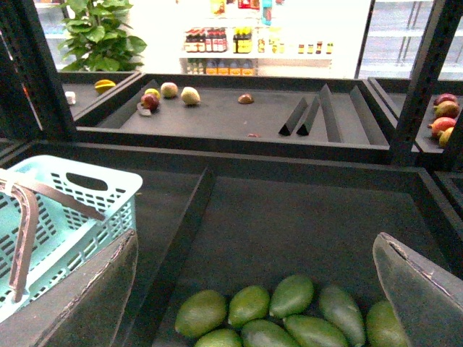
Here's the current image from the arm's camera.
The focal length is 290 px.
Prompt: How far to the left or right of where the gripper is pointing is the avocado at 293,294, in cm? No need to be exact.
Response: 9 to the right

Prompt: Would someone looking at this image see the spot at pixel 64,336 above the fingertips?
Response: no

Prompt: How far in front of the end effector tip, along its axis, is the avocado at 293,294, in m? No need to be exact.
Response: 0.24

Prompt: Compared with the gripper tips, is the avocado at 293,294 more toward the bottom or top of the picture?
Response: bottom

